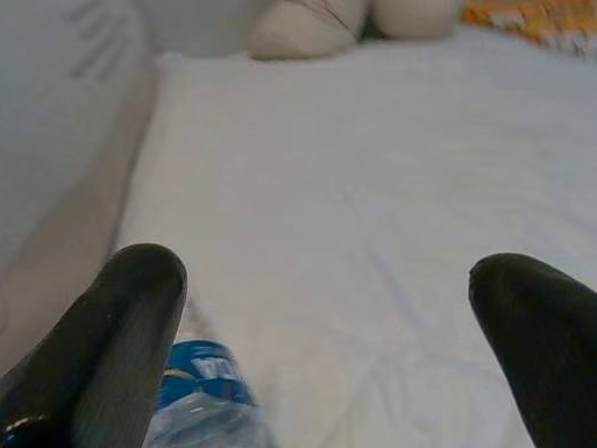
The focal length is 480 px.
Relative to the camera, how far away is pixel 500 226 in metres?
0.427

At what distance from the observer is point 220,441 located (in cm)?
23.4

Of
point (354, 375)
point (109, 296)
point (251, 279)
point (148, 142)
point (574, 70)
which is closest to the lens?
point (109, 296)

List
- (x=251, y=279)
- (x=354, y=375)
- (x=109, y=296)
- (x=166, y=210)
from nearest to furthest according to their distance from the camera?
(x=109, y=296) → (x=354, y=375) → (x=251, y=279) → (x=166, y=210)

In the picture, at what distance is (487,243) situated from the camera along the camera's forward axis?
0.408 metres

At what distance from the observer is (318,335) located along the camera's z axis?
1.082ft

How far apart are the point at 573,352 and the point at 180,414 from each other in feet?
0.680

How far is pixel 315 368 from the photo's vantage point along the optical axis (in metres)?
0.305

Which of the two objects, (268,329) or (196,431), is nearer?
(196,431)

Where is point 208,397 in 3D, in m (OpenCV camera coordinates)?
(-0.046, 0.089, 0.241)

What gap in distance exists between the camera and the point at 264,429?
0.260 meters

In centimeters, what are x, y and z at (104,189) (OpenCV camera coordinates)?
(-18.7, -3.3, 45.8)

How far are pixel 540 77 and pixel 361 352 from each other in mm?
687

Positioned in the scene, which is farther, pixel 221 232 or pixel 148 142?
pixel 148 142

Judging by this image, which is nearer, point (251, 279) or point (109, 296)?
point (109, 296)

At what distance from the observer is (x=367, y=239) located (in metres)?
0.426

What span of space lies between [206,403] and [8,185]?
0.206 meters

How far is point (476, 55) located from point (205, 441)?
2.846 feet

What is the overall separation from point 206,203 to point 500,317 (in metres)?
0.437

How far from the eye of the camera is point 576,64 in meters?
0.825

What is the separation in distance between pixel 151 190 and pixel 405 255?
0.301 metres

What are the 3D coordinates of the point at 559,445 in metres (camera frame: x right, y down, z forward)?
(0.041, 0.035, 0.074)

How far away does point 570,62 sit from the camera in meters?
0.835
